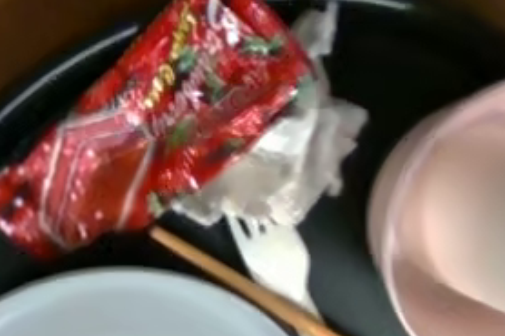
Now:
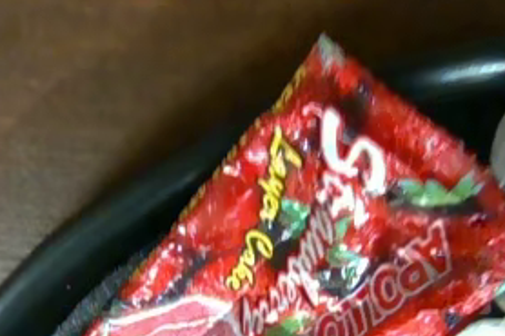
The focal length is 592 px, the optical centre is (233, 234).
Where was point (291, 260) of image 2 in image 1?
[184, 83]
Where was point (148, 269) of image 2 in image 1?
[97, 88]
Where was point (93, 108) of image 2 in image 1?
[58, 0]
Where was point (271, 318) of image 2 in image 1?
[170, 122]
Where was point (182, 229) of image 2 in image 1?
[123, 62]
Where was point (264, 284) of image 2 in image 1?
[165, 101]
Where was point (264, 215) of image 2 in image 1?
[172, 55]
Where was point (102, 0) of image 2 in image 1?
out of view
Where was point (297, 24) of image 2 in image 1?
out of view
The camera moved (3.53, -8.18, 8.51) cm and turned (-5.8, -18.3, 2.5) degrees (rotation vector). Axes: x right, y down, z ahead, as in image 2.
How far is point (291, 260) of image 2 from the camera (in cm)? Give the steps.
In image 1: (184, 83)
Lens distortion: small
Without the rotation = (184, 83) rotated by (5.8, 18.3, -2.5) degrees = (369, 10)
Disparity in y = 10 - 260 = -250 px
Pixels from centre = 10 - 234 = -224 px
Depth = (focal length * move down - pixels from centre * move ahead) / disparity = (592 * (-8.18) - (-224) * 8.51) / (-250) = (-4842.56 - (-1906.24)) / (-250) = -2936.32 / (-250) = 11.7 cm
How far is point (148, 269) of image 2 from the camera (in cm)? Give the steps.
In image 1: (97, 88)
Lens distortion: small
Without the rotation = (97, 88) rotated by (5.8, 18.3, -2.5) degrees = (280, 28)
Disparity in y = 28 - 269 = -241 px
Pixels from centre = 28 - 234 = -206 px
Depth = (focal length * move down - pixels from centre * move ahead) / disparity = (592 * (-8.18) - (-206) * 8.51) / (-241) = (-4842.56 - (-1753.06)) / (-241) = -3089.5 / (-241) = 12.8 cm
